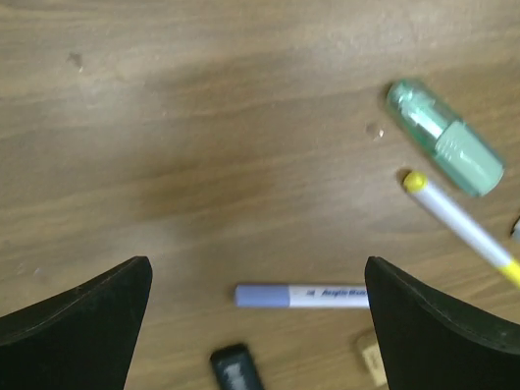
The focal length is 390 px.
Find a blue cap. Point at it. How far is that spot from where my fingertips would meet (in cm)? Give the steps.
Where the fingertips would meet: at (256, 265), depth ≈ 14.9 cm
Blue cap: at (249, 295), depth ≈ 21.8 cm
Ahead = object depth - fingertip depth = 21.8 - 14.9 = 6.9 cm
Right of the fingertips ≈ -0.7 cm
Down from the fingertips ≈ 2.6 cm
Total distance = sqrt(ahead^2 + right^2 + down^2) = sqrt(6.9^2 + (-0.7)^2 + 2.6^2) = 7.4 cm
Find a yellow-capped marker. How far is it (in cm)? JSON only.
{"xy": [420, 188], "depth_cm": 21.8}
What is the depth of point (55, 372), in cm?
8.6
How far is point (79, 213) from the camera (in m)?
0.195
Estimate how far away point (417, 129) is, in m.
0.207
